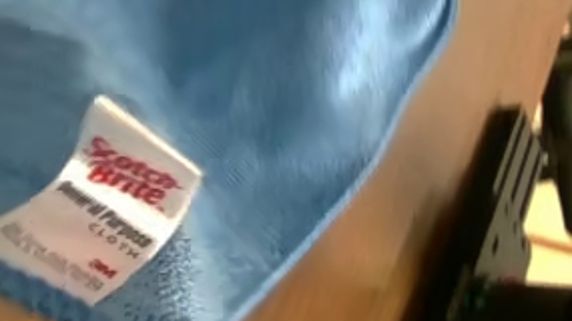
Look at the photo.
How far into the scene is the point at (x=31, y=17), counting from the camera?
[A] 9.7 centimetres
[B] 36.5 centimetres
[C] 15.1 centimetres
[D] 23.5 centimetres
D

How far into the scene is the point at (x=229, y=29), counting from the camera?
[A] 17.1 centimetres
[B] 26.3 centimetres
B

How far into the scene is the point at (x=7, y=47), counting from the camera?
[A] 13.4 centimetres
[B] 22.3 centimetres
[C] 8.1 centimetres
B

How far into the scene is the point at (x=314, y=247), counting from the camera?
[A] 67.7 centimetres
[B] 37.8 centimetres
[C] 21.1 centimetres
B

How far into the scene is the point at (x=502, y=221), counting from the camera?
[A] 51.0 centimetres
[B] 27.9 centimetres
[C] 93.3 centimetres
A

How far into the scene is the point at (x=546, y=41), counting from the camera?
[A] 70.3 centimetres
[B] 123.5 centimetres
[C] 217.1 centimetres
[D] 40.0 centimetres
A

